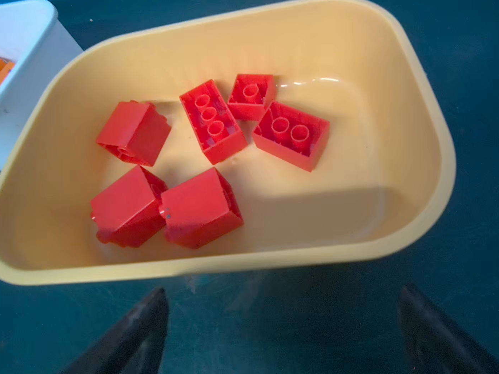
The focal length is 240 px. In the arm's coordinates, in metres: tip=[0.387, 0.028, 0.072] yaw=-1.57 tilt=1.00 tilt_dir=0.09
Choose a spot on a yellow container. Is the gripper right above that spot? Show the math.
Yellow container: at (348, 211)
Where the gripper would land: (289, 311)
Offset right in the image ≈ 0.043 m
Offset up in the image ≈ 0.058 m
Image right, in the arm's axes = (cos(yaw), sin(yaw)) = (cos(-1.57), sin(-1.57)) = (0.001, -1.000)
Image up, in the arm's axes = (-sin(yaw), cos(yaw)) = (1.000, 0.001)
Move = offset right × image right + offset up × image up = 0.043 × (0.001, -1.000) + 0.058 × (1.000, 0.001) = (0.058, -0.043) m
Goal = tip + move = (0.387, 0.028) + (0.058, -0.043) = (0.445, -0.015) m
Distance to move = √(0.058² + (-0.043)²) = 0.072 m
Lined up (within 0.02 m)? 0.072 ≥ 0.02, so no
